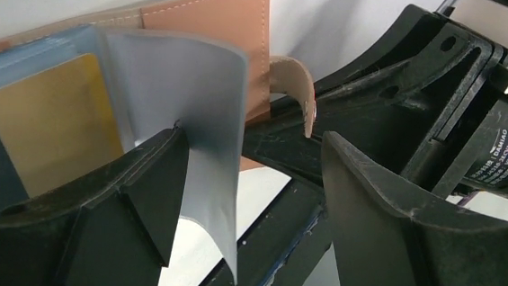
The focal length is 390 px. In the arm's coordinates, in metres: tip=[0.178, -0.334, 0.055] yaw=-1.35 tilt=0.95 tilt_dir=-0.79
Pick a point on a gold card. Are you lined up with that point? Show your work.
Gold card: pixel (9, 145)
Spot straight below the gripper: (174, 100)
Offset right in the image ≈ -0.069 m
Offset up in the image ≈ 0.015 m (as if seen from straight overhead; perspective puts the point's pixel below the landing spot)
Image right, in the arm's axes = (cos(yaw), sin(yaw)) = (cos(-1.35), sin(-1.35)) = (0.219, -0.976)
Image up, in the arm's axes = (-sin(yaw), cos(yaw)) = (0.976, 0.219)
Move = offset right × image right + offset up × image up = -0.069 × (0.219, -0.976) + 0.015 × (0.976, 0.219) = (0.000, 0.071) m
Goal = tip + move = (0.178, -0.334) + (0.000, 0.071) = (0.178, -0.263) m
Length of the move = √(0.000² + 0.071²) = 0.071 m
Lined up (within 0.02 m)? 0.071 ≥ 0.02, so no
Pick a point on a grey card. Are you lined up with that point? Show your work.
Grey card: pixel (182, 70)
Spot straight below the gripper: (174, 100)
Offset right in the image ≈ -0.013 m (as if seen from straight overhead; perspective puts the point's pixel right of the landing spot)
Offset up in the image ≈ 0.024 m
Image right, in the arm's axes = (cos(yaw), sin(yaw)) = (cos(-1.35), sin(-1.35)) = (0.219, -0.976)
Image up, in the arm's axes = (-sin(yaw), cos(yaw)) = (0.976, 0.219)
Move = offset right × image right + offset up × image up = -0.013 × (0.219, -0.976) + 0.024 × (0.976, 0.219) = (0.021, 0.018) m
Goal = tip + move = (0.178, -0.334) + (0.021, 0.018) = (0.199, -0.316) m
Length of the move = √(0.021² + 0.018²) = 0.028 m
Lined up (within 0.02 m)? 0.028 ≥ 0.02, so no
